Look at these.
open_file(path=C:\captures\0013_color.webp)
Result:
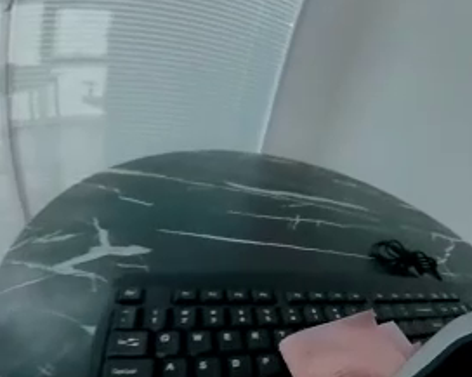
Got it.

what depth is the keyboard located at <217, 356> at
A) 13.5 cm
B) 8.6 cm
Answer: A) 13.5 cm
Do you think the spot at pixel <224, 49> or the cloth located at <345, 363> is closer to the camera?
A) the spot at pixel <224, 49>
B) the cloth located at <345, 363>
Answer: B) the cloth located at <345, 363>
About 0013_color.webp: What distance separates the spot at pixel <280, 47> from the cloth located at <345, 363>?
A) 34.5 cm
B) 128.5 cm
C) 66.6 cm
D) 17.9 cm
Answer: B) 128.5 cm
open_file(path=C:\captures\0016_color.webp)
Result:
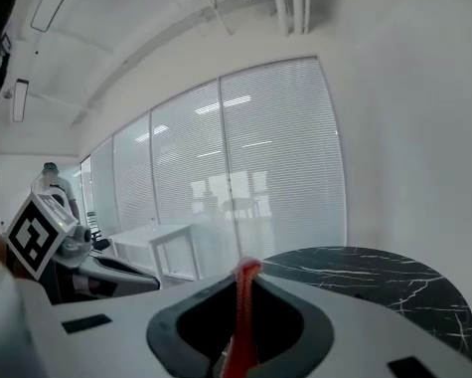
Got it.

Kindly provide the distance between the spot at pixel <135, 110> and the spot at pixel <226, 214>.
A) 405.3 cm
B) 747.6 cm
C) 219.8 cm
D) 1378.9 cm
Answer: C) 219.8 cm
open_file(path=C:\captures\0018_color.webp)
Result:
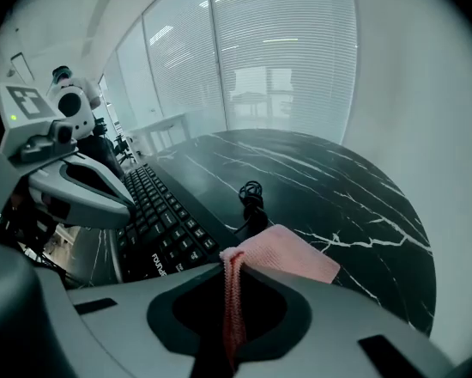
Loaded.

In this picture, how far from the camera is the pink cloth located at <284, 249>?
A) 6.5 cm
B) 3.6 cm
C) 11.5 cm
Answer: C) 11.5 cm
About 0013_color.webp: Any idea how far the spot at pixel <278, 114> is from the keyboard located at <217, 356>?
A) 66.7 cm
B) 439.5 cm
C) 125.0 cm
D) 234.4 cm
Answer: C) 125.0 cm
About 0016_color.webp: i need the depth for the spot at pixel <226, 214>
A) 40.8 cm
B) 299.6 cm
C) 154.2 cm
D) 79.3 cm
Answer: C) 154.2 cm
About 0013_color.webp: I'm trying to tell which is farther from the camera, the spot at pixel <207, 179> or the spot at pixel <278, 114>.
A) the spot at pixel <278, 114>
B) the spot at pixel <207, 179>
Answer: A) the spot at pixel <278, 114>
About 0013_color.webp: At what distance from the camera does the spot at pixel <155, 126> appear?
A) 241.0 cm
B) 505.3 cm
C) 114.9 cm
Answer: C) 114.9 cm
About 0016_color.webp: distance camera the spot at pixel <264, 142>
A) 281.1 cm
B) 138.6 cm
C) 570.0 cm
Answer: B) 138.6 cm
